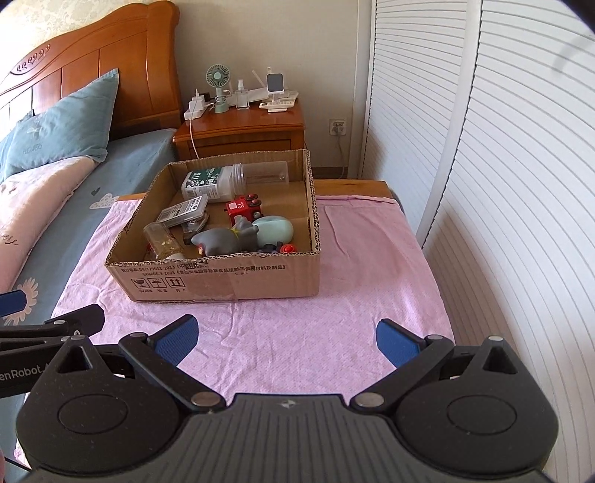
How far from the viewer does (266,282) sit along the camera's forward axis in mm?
300

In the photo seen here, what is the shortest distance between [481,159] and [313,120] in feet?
3.249

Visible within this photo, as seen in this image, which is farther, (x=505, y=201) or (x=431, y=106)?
(x=431, y=106)

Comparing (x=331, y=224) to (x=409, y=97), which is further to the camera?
(x=409, y=97)

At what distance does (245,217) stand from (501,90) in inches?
18.87

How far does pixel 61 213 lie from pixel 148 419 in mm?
914

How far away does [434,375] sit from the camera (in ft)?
0.226

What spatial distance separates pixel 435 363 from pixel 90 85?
1355 millimetres

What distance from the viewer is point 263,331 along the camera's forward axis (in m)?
0.300

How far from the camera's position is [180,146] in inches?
35.41

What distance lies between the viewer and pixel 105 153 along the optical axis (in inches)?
32.23

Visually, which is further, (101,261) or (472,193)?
(472,193)

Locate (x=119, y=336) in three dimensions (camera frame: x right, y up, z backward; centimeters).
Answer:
(-21.9, -10.3, -29.4)

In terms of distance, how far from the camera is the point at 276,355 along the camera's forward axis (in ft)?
0.921

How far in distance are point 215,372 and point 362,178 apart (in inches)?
52.31

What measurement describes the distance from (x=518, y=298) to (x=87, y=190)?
3.745ft

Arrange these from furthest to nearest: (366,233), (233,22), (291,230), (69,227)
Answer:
(233,22) > (69,227) > (366,233) > (291,230)

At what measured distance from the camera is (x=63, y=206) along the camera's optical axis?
0.656 metres

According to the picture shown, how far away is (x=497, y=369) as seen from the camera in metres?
0.068

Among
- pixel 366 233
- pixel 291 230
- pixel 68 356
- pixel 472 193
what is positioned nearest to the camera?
pixel 68 356

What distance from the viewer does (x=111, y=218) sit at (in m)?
0.460

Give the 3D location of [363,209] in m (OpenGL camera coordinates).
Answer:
(0.118, 0.074, -0.434)

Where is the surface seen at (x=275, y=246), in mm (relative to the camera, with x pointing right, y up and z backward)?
(-18, 11, -340)
